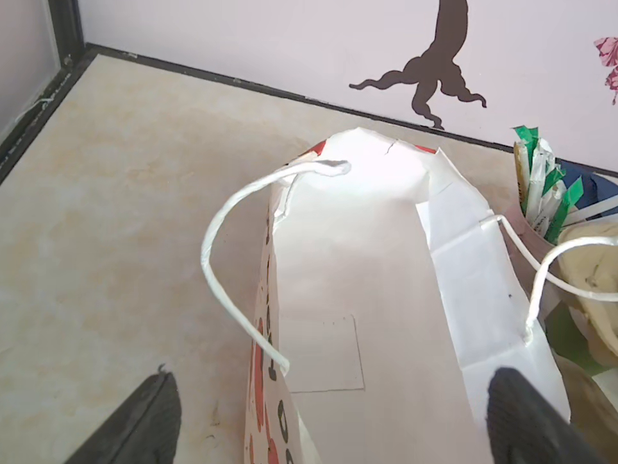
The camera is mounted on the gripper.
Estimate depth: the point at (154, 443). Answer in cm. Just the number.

9

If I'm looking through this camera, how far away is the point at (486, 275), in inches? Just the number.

11

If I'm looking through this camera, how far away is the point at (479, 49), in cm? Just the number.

67

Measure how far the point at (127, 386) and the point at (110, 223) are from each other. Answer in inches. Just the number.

7

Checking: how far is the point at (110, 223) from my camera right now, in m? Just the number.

0.51

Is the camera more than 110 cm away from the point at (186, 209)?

No

